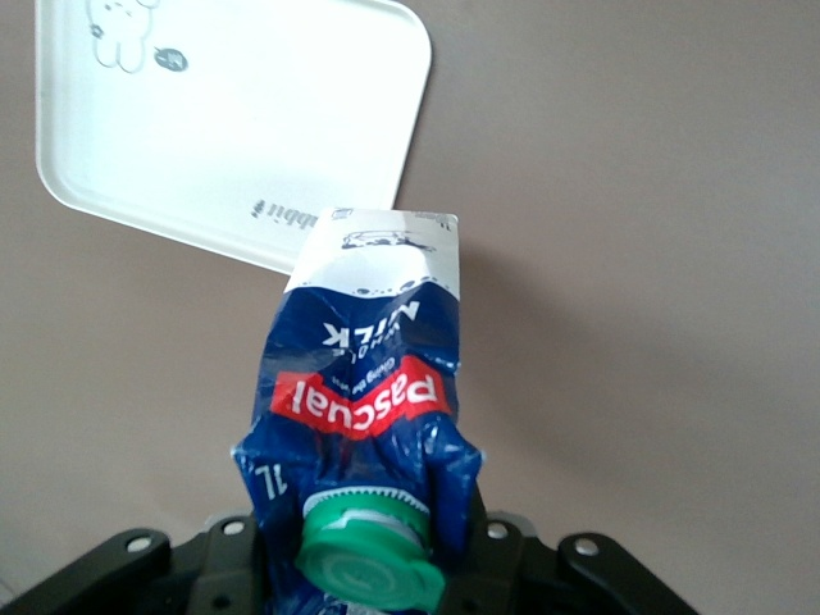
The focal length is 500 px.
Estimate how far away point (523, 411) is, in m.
0.449
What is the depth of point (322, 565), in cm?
10.2
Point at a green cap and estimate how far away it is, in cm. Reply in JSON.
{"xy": [365, 541], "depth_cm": 9.7}
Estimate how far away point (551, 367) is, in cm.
43.2
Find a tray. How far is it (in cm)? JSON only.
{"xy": [206, 124], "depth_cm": 40.8}
